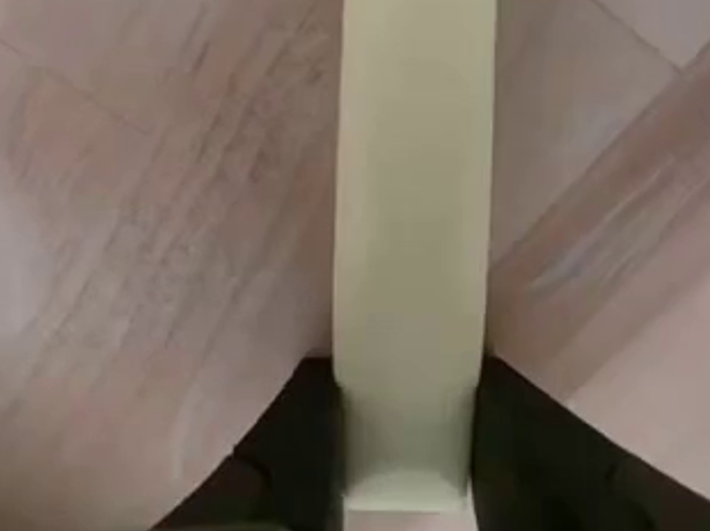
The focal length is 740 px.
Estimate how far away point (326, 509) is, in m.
0.072
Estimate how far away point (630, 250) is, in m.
0.092
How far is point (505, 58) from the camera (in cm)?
8.2
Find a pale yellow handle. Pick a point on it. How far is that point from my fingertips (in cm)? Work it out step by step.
Where the fingertips would meet: pixel (404, 387), depth ≈ 11.0 cm
Pale yellow handle: pixel (413, 184), depth ≈ 8.3 cm
Ahead = object depth - fingertip depth = 8.3 - 11.0 = -2.7 cm
Right of the fingertips ≈ -0.1 cm
Down from the fingertips ≈ -2.7 cm
Straight-line distance = sqrt(ahead^2 + right^2 + down^2) = sqrt((-2.7)^2 + (-0.1)^2 + (-2.7)^2) = 3.8 cm
